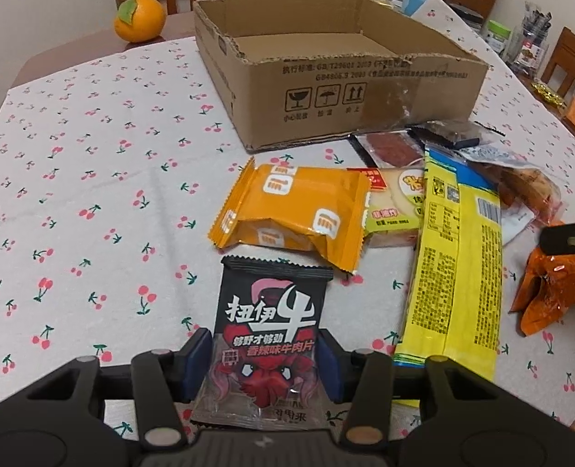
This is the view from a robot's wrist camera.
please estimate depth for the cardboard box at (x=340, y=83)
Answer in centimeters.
23.6 centimeters from the camera.
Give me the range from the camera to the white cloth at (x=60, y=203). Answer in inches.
About 8.6 inches from the camera.
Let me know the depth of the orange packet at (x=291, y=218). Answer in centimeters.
I'd say 18.3 centimeters.
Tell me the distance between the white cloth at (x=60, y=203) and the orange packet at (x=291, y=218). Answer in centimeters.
Around 17.8 centimeters, point to point.
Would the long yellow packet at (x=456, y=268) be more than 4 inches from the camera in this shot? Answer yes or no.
Yes.
